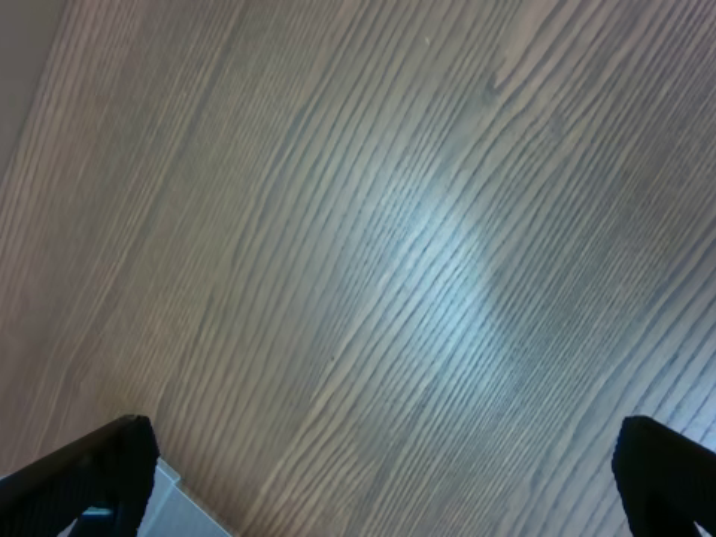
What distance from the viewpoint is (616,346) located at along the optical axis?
0.308 metres

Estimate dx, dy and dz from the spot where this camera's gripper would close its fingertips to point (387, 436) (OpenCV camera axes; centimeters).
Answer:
(1.9, 9.2, 27.0)

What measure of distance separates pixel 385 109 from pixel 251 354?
219mm

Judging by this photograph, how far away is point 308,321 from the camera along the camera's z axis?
0.380 m

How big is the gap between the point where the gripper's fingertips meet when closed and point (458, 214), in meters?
0.261

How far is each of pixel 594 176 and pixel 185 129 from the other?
0.317 metres

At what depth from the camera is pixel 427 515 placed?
0.358m

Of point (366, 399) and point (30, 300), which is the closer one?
point (366, 399)

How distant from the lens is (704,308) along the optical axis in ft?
0.952

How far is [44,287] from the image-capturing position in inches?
18.48

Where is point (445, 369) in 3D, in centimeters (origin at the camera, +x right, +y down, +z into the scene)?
(6.3, 7.2, 34.6)

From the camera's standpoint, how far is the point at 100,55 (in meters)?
0.430

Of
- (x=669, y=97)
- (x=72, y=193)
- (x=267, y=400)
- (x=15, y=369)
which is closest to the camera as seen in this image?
(x=669, y=97)

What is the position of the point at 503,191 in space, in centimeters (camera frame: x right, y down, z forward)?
(9.9, -5.2, 32.5)

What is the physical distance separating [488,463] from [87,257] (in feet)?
1.267

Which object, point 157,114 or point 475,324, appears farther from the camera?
point 157,114

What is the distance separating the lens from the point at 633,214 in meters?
0.300

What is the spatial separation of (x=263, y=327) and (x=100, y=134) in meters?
0.229

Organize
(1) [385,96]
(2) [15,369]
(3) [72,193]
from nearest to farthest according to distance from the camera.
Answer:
(1) [385,96] < (3) [72,193] < (2) [15,369]

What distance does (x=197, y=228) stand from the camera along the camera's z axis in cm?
40.8

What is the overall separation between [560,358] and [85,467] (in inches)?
11.94

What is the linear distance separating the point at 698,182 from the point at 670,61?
0.077 m

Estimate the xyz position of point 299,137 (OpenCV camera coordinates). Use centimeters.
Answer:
(-4.5, -10.0, 37.2)

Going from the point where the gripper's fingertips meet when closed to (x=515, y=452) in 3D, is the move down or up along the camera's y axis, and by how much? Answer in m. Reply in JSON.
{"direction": "down", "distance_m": 0.095}

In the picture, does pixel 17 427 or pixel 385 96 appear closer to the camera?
pixel 385 96

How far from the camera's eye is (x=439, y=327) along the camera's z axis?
346 mm

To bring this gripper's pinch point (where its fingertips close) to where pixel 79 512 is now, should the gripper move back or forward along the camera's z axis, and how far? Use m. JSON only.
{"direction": "back", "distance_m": 0.018}
